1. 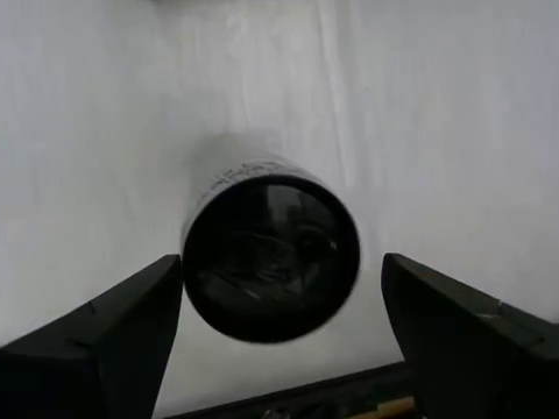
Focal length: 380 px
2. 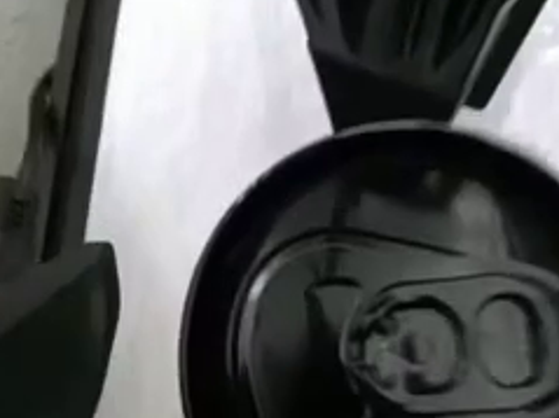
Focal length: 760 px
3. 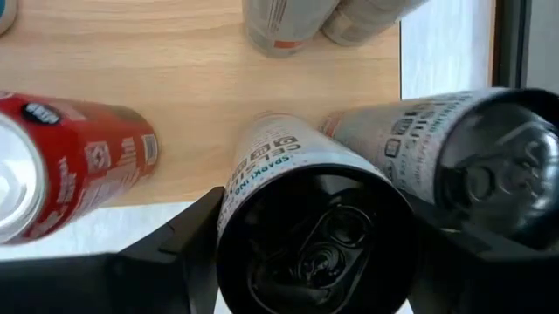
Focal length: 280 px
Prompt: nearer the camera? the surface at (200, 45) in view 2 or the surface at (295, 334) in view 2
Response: the surface at (295, 334) in view 2

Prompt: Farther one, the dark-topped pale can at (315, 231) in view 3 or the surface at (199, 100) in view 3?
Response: Farther: the surface at (199, 100) in view 3

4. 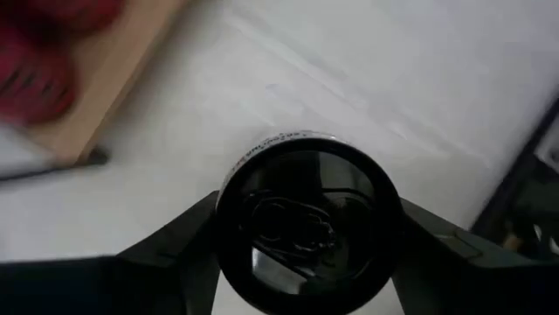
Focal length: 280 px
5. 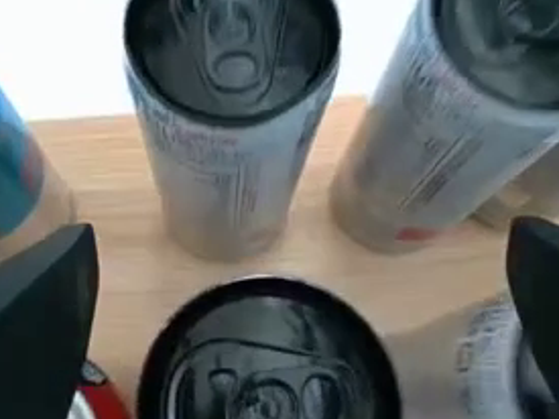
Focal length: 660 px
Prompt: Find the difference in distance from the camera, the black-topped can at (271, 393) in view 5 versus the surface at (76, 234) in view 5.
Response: The black-topped can at (271, 393) in view 5 is 1.9 inches farther back.

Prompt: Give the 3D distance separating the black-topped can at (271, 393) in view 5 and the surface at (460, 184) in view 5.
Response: ~3.8 inches

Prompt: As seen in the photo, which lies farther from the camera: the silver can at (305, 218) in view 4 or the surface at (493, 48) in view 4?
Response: The surface at (493, 48) in view 4 is farther.

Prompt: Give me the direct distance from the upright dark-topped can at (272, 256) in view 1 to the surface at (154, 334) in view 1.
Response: It comes to 1.6 inches.

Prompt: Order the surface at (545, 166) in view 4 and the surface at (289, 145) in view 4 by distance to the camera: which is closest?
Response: Looks like the surface at (289, 145) in view 4.

